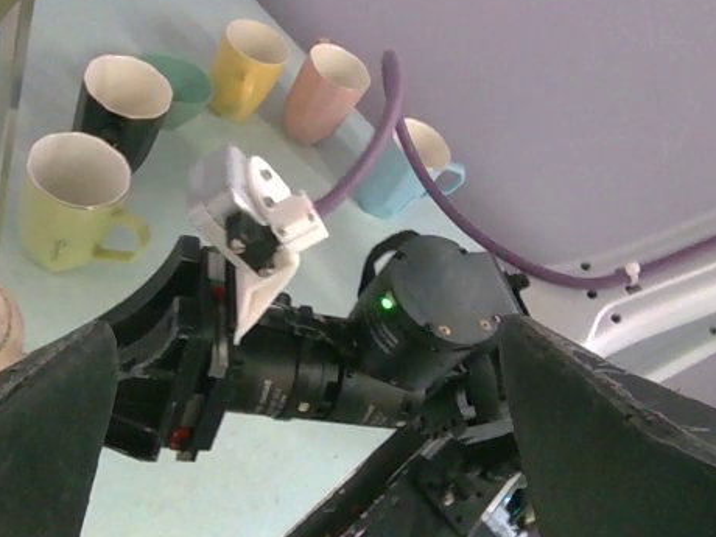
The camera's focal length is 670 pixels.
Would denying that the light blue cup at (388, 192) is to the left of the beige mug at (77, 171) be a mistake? No.
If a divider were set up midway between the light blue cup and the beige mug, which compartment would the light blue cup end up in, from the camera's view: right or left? Right.
